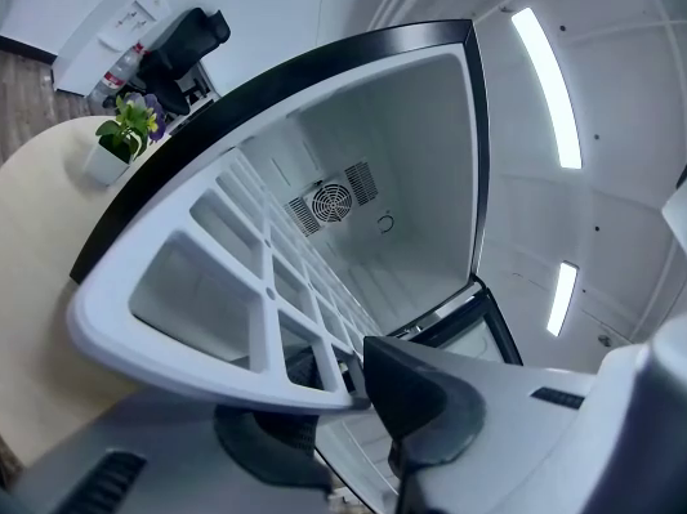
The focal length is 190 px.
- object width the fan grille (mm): 82
